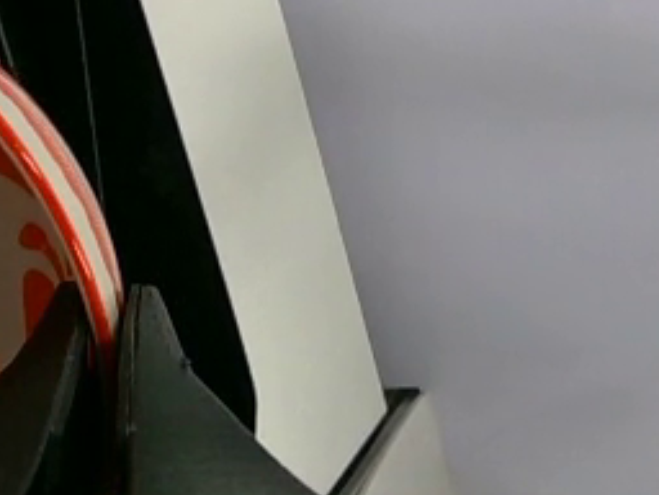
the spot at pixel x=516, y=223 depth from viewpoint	25.9 in
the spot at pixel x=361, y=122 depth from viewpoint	26.2 in
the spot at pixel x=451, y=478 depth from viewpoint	28.7 in
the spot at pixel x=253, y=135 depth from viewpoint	21.7 in
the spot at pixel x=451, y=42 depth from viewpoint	24.9 in
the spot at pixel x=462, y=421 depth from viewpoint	28.0 in
